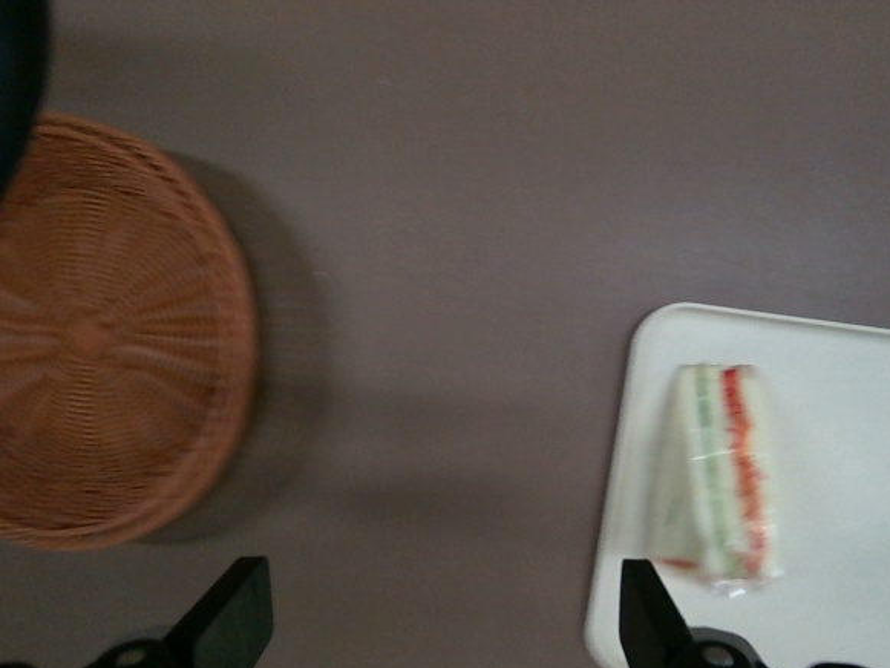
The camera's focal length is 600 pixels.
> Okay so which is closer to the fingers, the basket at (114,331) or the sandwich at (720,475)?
sandwich
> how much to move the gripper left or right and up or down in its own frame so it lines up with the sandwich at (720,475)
140 mm to the right / 31 mm down
